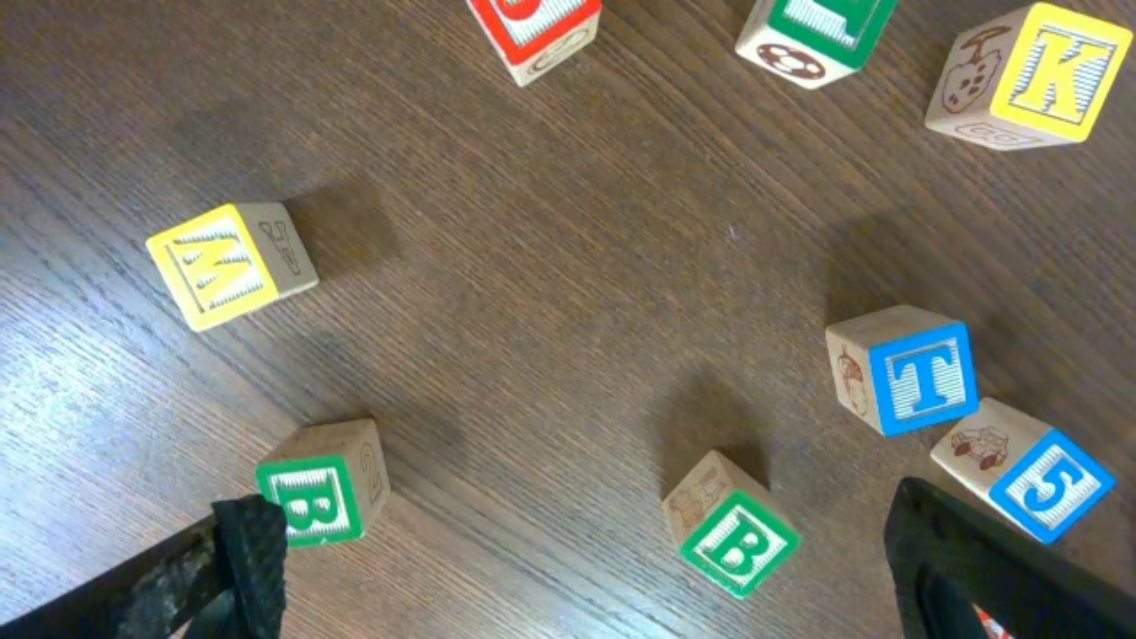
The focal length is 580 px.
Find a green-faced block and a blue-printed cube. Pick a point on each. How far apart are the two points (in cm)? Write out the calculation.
Green-faced block: pixel (322, 476), depth ~ 18.2 cm
Blue-printed cube: pixel (900, 362), depth ~ 17.5 cm
Difference in the image plane ~ 18.3 cm
Depth difference = 18.2 - 17.5 = 0.7 cm
Total distance = sqrt(difference in the image plane**2 + depth difference**2) = sqrt(18.3**2 + 0.7**2) = 18.3 cm
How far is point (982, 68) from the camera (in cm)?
16.7
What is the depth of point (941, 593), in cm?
7.5
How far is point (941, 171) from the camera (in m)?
0.194
